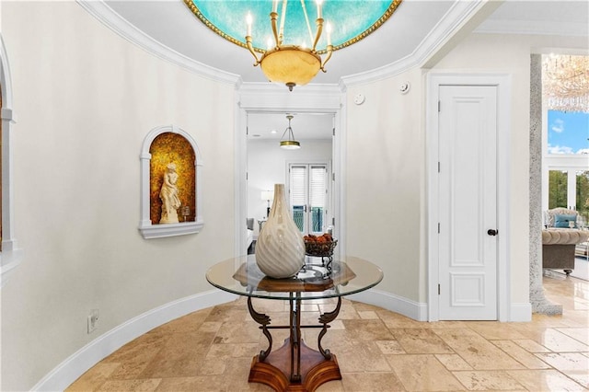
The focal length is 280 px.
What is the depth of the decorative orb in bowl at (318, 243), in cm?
181.3
